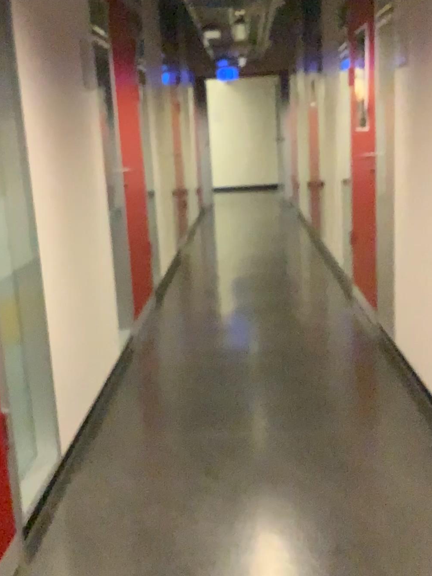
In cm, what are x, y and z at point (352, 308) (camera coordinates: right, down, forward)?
(91, 14, 473)

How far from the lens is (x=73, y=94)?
301cm

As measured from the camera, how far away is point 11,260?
7.94 ft

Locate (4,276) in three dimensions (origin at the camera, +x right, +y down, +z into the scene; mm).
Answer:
(-719, -40, 2369)

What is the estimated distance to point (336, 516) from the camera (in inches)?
90.0

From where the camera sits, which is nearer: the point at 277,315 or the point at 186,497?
the point at 186,497

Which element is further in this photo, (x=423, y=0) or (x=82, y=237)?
(x=82, y=237)

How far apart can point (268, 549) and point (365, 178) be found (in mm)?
2865

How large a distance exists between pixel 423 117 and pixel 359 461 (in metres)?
1.41

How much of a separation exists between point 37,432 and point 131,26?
288 cm

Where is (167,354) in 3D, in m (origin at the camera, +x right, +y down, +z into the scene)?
(-0.28, 0.38, 3.99)

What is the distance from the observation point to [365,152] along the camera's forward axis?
174 inches

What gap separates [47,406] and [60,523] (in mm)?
444

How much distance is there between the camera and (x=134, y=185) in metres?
4.49

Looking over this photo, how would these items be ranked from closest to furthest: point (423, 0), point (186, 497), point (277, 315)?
point (186, 497) < point (423, 0) < point (277, 315)

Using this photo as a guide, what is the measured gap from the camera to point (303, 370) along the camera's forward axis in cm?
363

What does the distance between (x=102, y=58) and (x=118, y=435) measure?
2.11m

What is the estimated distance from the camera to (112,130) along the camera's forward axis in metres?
4.07

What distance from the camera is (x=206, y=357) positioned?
390cm

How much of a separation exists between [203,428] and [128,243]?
65.2 inches

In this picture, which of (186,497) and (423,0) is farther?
(423,0)

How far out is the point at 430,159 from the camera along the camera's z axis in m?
2.81

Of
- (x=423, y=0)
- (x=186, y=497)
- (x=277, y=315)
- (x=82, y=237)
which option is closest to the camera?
(x=186, y=497)
